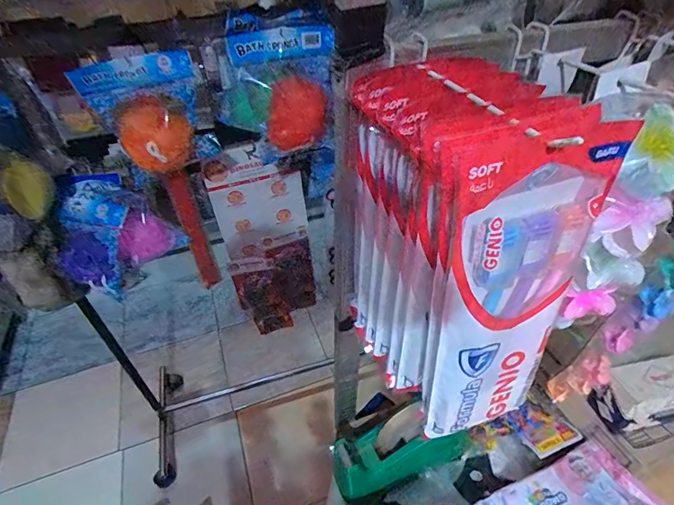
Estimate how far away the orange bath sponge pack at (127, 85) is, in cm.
66.6
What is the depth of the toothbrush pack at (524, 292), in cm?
25.6
